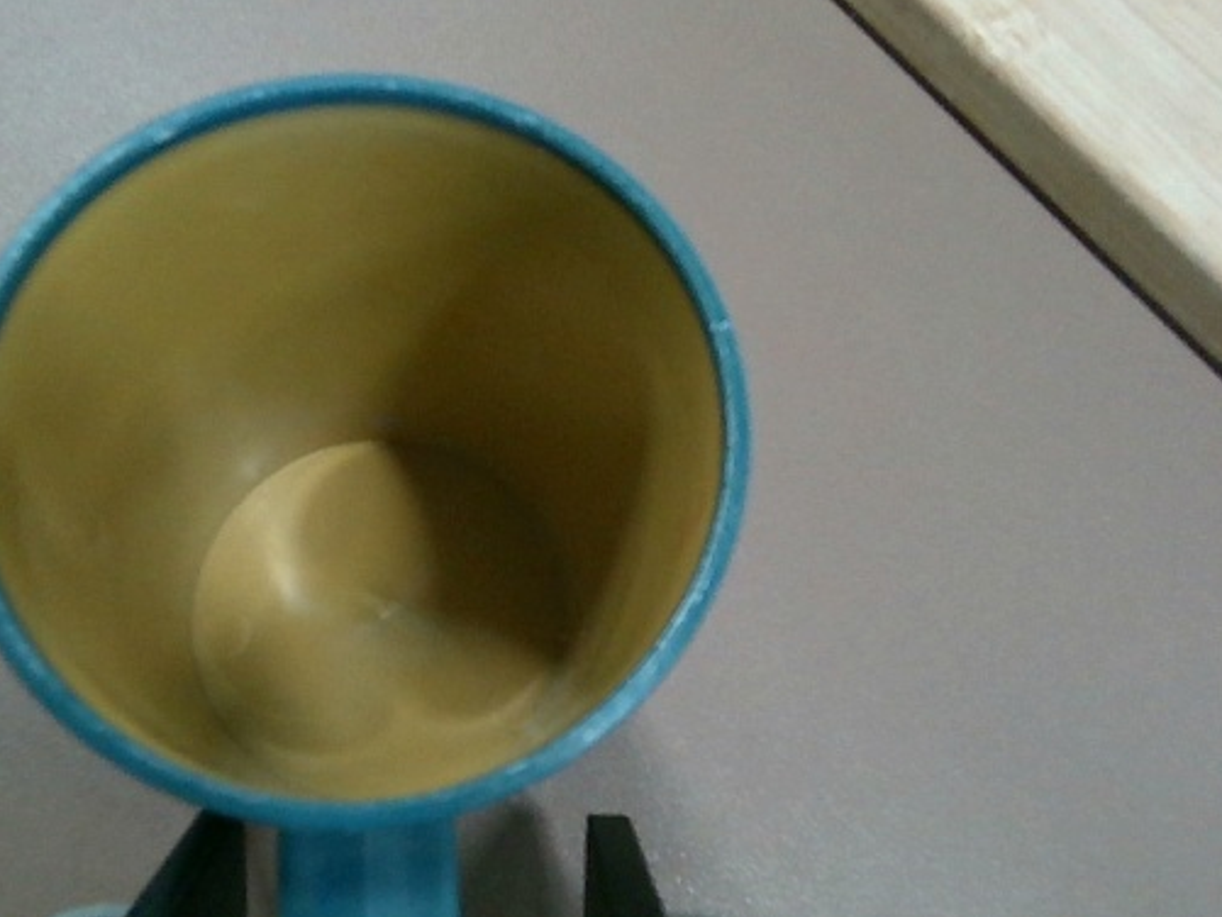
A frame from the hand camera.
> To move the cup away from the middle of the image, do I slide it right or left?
left
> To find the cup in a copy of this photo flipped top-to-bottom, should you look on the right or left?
left
